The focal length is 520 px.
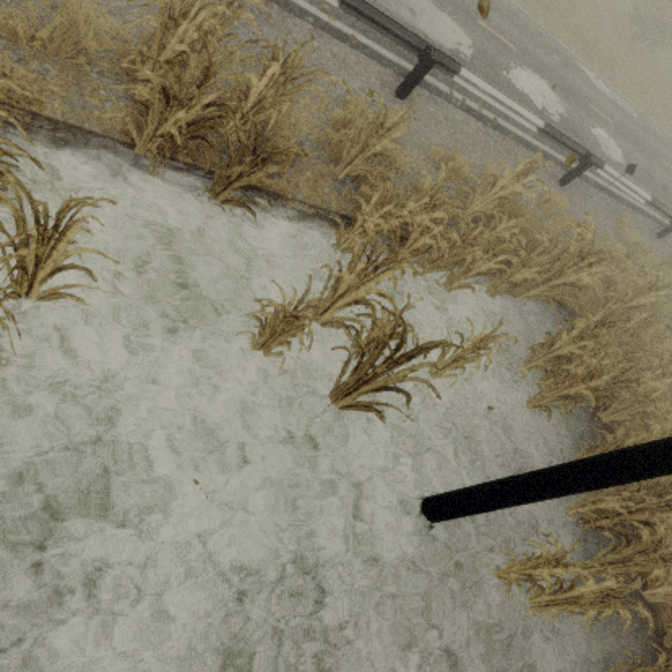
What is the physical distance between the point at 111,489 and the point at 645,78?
30.1 meters

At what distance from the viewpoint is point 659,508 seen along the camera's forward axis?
6.13 meters

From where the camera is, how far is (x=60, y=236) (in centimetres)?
415

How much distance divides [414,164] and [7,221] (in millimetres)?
5178

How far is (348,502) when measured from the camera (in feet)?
17.8

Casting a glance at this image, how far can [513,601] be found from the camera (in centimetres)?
589

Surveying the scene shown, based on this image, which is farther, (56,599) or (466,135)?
(466,135)

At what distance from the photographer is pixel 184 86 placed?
4655 mm

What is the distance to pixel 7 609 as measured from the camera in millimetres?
3837

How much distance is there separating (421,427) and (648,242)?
11.2 metres

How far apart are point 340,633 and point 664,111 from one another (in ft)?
95.4

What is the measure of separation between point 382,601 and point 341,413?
194 cm

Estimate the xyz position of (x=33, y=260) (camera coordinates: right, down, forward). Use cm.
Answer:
(-217, -56, 415)

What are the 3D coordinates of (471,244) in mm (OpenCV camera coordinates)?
(1868, -1247, 6826)

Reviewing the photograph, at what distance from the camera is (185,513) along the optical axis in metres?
4.64

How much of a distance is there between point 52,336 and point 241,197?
2627 millimetres

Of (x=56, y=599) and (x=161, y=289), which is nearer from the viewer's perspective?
(x=56, y=599)

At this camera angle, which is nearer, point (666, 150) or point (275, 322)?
point (275, 322)

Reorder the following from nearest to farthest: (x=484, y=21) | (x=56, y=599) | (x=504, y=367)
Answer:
1. (x=56, y=599)
2. (x=504, y=367)
3. (x=484, y=21)

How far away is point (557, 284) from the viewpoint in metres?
8.11

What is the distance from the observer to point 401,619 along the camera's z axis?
16.9 feet

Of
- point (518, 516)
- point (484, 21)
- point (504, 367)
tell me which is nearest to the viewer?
point (518, 516)

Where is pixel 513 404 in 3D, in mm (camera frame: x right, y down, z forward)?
(2688, 1028, 7484)
